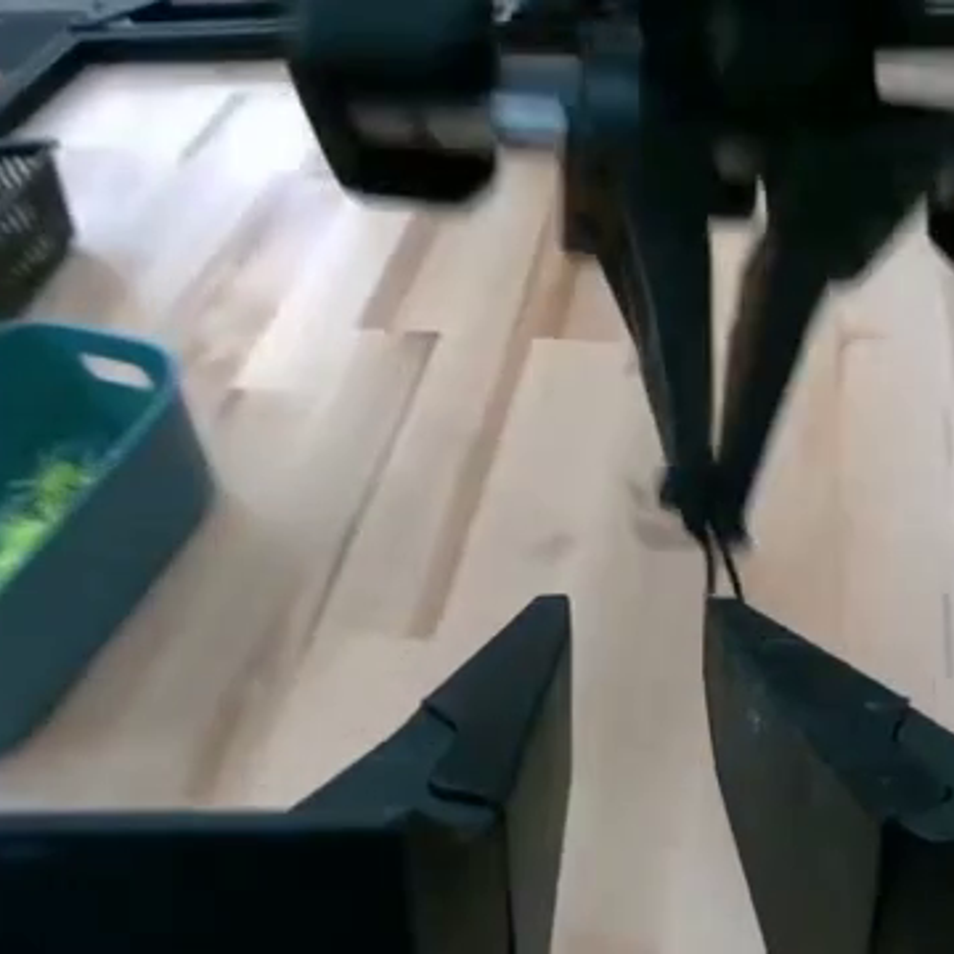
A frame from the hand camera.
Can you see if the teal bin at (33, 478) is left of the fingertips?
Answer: Yes.
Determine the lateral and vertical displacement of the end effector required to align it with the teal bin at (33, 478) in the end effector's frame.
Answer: 9.0 inches to the left, 2.4 inches down.
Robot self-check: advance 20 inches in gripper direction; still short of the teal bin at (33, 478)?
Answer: No.
